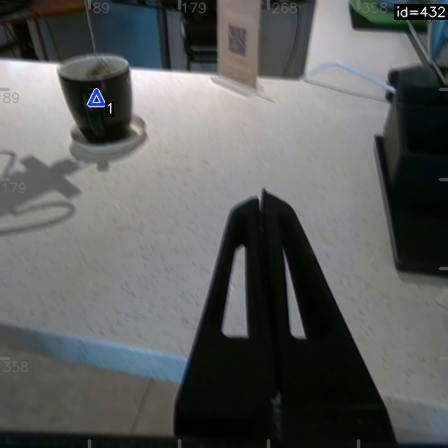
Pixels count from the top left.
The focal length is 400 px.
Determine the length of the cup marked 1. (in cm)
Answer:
11.7cm
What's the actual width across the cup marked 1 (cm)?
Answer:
8.3cm
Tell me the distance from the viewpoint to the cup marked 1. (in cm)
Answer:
48.9cm
